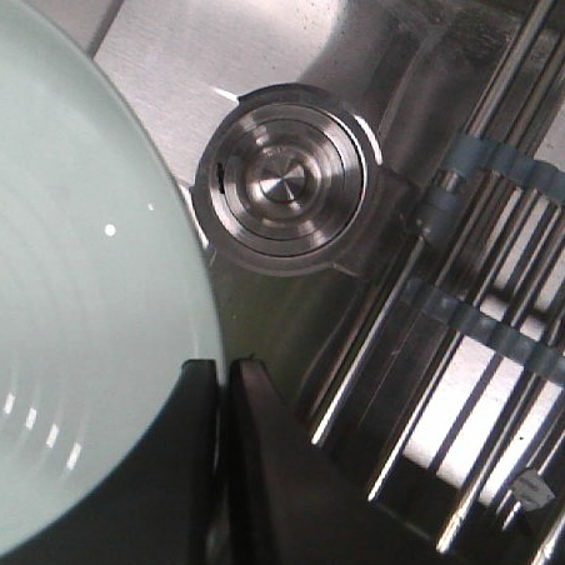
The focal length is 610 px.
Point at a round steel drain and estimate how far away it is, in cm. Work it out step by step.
Position in the image: (280, 188)
Endpoints: (237, 260), (329, 96)
Apparent size = √((329 - 237)² + (260 - 96)²) = 188 px
Actual size ≈ 12.9 cm
Distance from the camera = focal length · actual size / apparent size = 610 · 12.9 / 188 = 41.9 cm
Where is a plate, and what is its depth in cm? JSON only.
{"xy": [19, 298], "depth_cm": 16.0}
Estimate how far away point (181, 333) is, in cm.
14.8
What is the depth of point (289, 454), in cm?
8.2
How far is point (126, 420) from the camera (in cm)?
15.3
